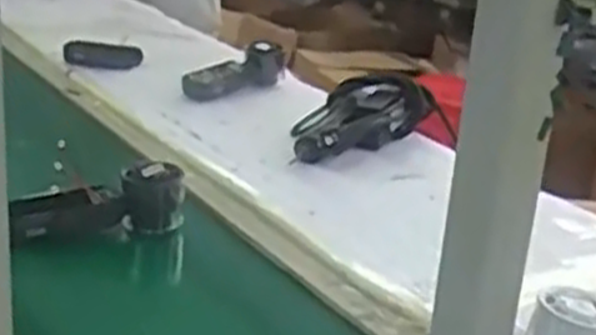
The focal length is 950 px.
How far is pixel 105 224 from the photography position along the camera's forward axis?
832 millimetres

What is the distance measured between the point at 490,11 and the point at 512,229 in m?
0.139

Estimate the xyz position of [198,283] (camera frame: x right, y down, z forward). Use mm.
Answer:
(-90, 104, 848)

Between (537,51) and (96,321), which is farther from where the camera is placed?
(96,321)

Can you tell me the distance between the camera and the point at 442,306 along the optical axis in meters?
0.640

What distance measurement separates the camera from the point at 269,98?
1.216 metres

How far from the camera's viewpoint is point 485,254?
2.030ft

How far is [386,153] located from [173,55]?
1.329 ft

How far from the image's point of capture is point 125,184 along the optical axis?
2.816ft

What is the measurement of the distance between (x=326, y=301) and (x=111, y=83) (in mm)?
648

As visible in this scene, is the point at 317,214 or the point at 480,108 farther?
the point at 317,214

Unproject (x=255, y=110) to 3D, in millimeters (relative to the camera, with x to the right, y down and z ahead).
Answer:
(-53, -71, 1194)

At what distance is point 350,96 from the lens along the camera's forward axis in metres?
1.088

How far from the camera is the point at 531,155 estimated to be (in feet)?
1.960

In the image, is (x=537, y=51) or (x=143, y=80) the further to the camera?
(x=143, y=80)

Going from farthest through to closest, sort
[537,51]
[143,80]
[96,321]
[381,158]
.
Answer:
[143,80] > [381,158] > [96,321] > [537,51]

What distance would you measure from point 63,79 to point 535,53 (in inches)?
33.93

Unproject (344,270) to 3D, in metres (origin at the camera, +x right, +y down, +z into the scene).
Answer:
(0.037, 0.082, 0.760)

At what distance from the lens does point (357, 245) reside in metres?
0.827

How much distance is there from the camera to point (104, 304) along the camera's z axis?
2.731 ft

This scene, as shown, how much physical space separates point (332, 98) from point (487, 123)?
0.523 m

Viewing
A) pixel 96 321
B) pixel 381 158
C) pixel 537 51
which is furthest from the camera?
pixel 381 158

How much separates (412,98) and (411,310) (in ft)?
1.441
